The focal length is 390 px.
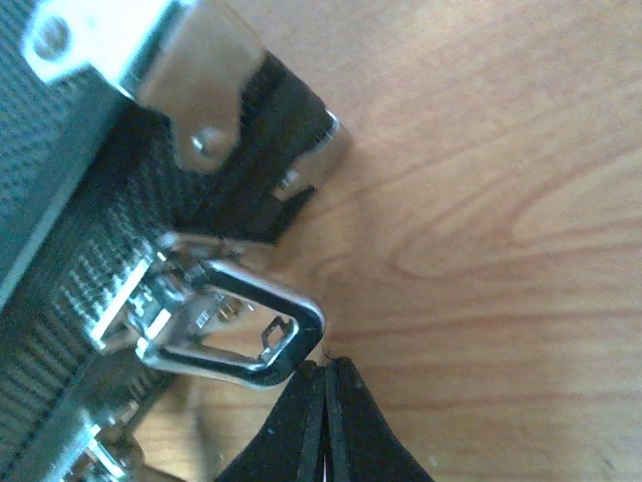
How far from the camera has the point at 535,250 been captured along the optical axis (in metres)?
0.083

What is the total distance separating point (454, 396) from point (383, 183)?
5.2 centimetres

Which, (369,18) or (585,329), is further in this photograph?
(369,18)

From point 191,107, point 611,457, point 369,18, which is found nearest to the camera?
point 191,107

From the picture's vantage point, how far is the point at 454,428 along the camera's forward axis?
0.087 meters

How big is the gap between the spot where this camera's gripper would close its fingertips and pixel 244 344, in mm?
26

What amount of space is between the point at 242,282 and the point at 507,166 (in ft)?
0.205

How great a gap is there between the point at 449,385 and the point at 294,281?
45mm

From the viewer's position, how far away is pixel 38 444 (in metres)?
0.080

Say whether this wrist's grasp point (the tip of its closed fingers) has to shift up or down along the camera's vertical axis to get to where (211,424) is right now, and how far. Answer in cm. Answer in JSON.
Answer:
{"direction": "down", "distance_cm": 1.8}

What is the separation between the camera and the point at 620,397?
76 mm

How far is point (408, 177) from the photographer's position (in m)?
0.095

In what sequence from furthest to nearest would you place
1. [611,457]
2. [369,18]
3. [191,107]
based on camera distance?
[369,18] → [611,457] → [191,107]

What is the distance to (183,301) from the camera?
65mm

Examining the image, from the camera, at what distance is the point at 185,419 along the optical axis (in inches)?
4.51

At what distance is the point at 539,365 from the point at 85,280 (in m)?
0.088

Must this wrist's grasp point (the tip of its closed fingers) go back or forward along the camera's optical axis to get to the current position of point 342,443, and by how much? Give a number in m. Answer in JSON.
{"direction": "back", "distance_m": 0.035}

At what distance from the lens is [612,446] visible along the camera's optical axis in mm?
76

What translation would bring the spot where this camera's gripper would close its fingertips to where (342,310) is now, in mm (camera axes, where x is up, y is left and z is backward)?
(16, -4, -3)

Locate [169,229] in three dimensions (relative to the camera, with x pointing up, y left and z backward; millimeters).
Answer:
(2, 26, -66)

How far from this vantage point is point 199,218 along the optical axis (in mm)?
70

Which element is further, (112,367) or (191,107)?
(112,367)

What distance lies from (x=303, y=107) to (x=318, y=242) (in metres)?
0.039

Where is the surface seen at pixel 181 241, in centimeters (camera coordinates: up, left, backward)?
(0.0, 2.4, -6.7)

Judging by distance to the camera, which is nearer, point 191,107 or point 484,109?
point 191,107

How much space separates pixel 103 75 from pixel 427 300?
75mm

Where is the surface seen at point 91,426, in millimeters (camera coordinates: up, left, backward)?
(-42, 52, -87)
